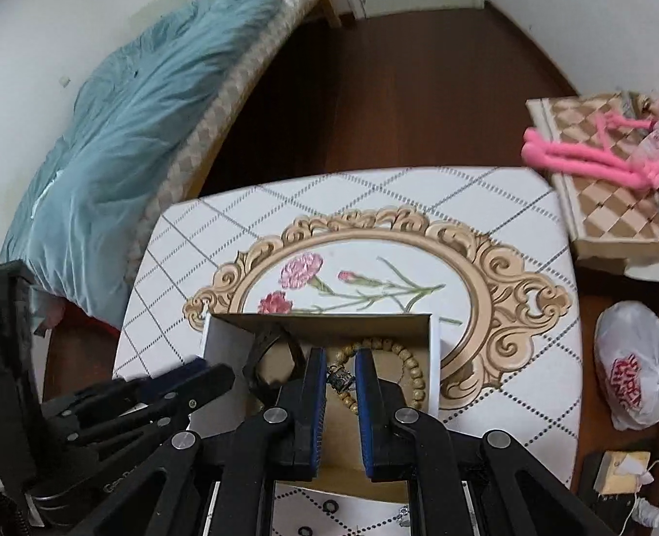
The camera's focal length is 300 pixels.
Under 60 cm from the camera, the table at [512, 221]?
yes

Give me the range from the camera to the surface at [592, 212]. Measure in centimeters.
41.8 cm

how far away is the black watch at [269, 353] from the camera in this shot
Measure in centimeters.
27.7 cm

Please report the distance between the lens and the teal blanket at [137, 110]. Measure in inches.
17.8 in

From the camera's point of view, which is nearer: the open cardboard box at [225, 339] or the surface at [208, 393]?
the surface at [208, 393]

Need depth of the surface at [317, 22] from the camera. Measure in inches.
65.3 in

